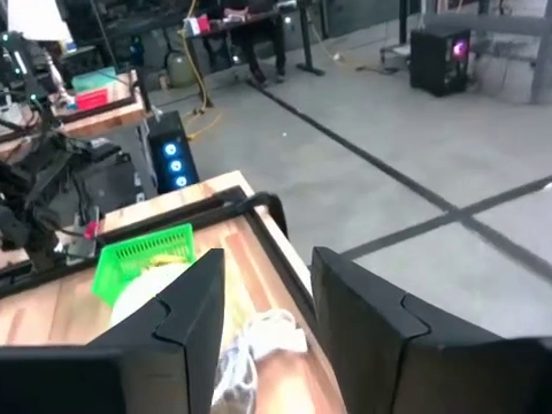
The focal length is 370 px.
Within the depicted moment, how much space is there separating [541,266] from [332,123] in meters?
1.765

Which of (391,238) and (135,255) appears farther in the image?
(391,238)

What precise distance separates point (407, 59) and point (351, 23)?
102.1 cm

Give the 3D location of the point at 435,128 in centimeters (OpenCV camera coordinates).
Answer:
(103.2, -51.5, 255.9)

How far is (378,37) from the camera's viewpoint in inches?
166.64

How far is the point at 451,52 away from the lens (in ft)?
8.951

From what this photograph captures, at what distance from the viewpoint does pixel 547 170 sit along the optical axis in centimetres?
197.0

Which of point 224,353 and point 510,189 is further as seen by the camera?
point 510,189

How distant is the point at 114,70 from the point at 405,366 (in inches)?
95.86

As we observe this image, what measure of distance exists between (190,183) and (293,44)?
2620 mm

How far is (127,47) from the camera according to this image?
3766 mm

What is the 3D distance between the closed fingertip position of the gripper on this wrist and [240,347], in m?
0.319

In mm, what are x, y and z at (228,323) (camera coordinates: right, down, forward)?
(-63, 153, 486)

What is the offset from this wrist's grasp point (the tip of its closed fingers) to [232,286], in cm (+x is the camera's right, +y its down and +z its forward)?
(-6.3, 9.8, 43.5)

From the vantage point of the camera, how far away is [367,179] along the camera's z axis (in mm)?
2190

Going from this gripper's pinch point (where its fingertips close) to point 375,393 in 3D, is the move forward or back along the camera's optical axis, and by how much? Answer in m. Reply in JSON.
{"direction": "back", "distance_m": 0.031}

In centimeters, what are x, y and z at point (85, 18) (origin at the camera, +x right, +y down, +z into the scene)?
(-181.8, -180.1, 340.6)

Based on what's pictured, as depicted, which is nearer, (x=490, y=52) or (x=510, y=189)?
(x=510, y=189)

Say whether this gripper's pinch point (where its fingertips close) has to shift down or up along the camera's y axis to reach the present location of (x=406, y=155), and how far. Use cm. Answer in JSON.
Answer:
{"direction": "up", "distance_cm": 32.5}

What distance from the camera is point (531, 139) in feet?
7.309

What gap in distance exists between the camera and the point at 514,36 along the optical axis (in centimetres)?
260.2

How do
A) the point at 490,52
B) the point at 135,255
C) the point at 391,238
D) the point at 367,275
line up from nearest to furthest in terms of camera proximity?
the point at 367,275, the point at 135,255, the point at 391,238, the point at 490,52

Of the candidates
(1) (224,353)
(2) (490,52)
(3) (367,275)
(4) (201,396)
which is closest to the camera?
(4) (201,396)

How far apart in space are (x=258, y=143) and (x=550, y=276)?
1971mm

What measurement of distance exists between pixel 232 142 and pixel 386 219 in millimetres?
1543

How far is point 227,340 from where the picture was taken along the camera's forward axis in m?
0.463

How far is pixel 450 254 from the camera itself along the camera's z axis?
1.609 meters
